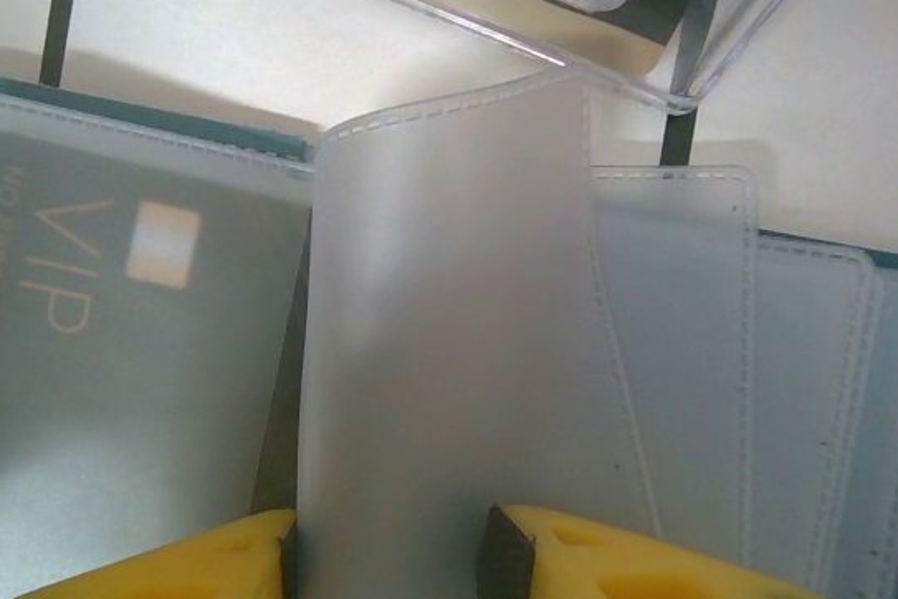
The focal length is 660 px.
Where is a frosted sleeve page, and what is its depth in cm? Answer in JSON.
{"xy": [463, 379], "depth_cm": 8.4}
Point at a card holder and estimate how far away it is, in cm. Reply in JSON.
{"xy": [816, 292], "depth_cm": 8.4}
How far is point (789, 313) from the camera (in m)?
0.084
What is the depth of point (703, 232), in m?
0.087
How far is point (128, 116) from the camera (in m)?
0.095
